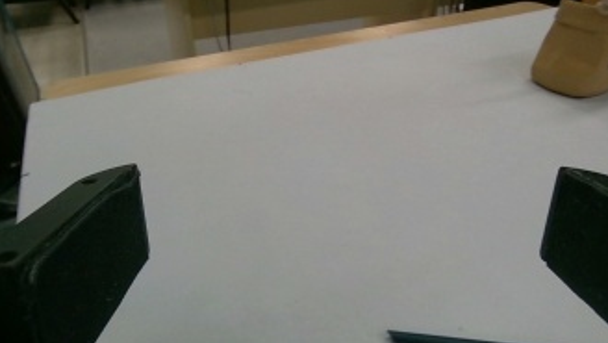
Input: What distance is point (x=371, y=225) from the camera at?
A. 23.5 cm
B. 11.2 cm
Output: A.
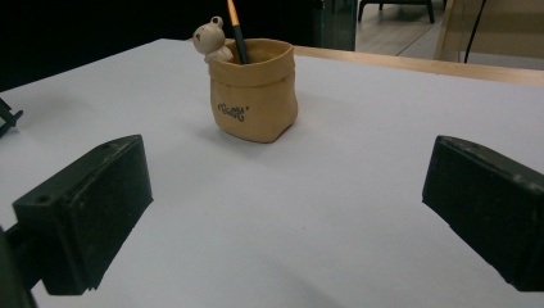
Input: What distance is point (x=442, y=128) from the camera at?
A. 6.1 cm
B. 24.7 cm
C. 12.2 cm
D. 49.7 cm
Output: B.
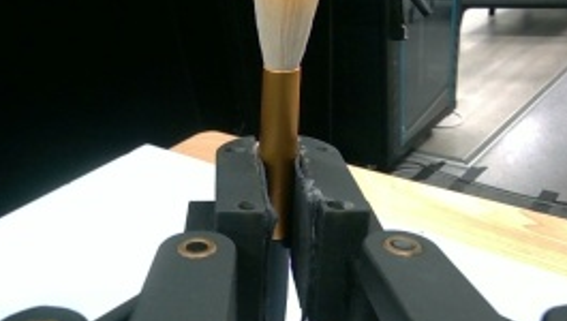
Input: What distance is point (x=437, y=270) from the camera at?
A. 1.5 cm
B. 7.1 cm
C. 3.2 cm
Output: B.
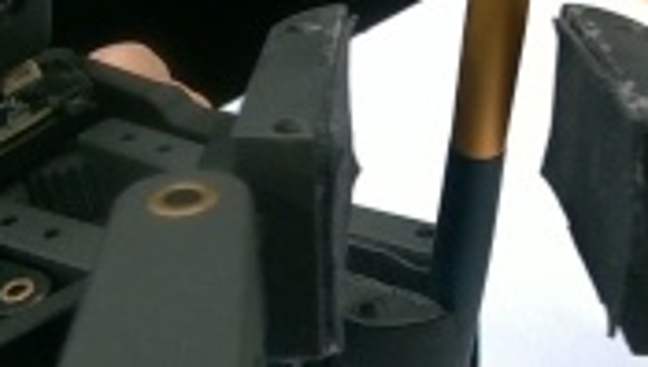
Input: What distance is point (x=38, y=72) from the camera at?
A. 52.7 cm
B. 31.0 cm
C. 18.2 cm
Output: C.
